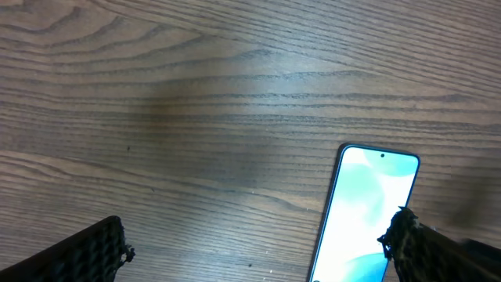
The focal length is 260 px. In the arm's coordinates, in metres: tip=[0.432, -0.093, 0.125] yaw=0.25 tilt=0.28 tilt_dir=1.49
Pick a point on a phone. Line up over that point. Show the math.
Phone: at (374, 173)
Where the gripper would land: (236, 151)
Gap right in the picture ≈ 0.124 m
Gap up in the picture ≈ -0.019 m
Picture right, in the arm's axes = (cos(yaw), sin(yaw)) = (cos(0.25), sin(0.25)) = (0.969, 0.247)
Picture up, in the arm's axes = (-sin(yaw), cos(yaw)) = (-0.247, 0.969)
Move = gap right × picture right + gap up × picture up = 0.124 × (0.969, 0.247) + (-0.019) × (-0.247, 0.969) = (0.125, 0.012) m
New position = tip + move = (0.432, -0.093) + (0.125, 0.012) = (0.557, -0.081) m
Length of the move = √(0.125² + 0.012²) = 0.126 m
Already lined up (within 0.02 m)? 0.126 ≥ 0.02, so no
